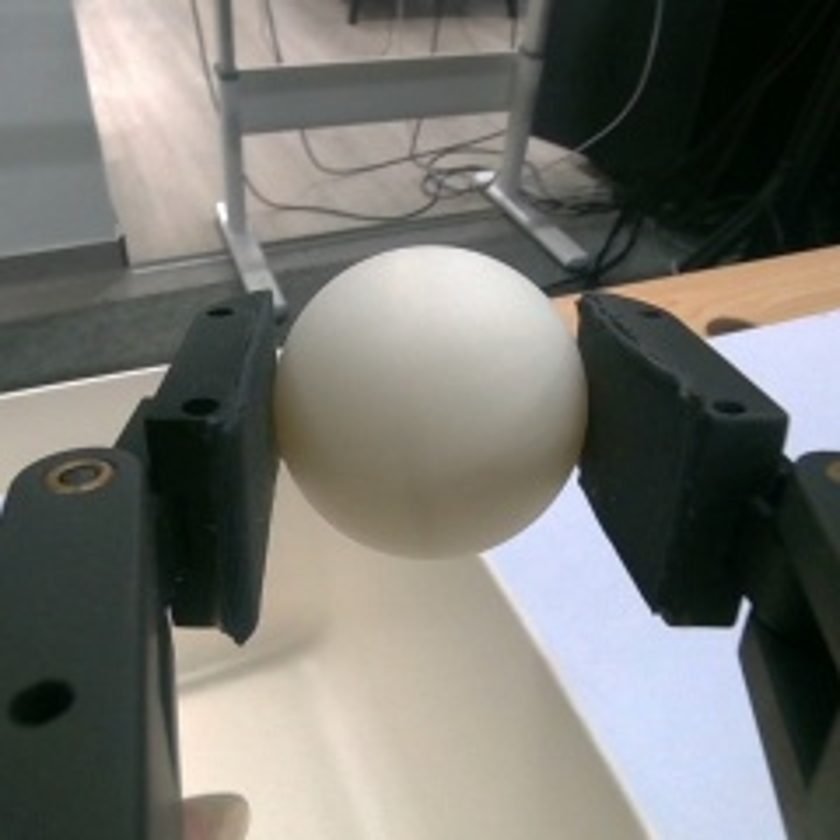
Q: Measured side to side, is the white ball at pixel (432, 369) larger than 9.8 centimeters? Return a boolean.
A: false
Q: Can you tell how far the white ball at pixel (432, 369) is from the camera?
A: That's 0.101 meters.
